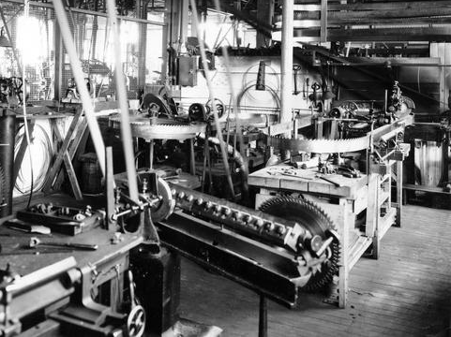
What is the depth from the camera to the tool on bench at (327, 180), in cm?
375.0
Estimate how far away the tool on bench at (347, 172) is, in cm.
399.9
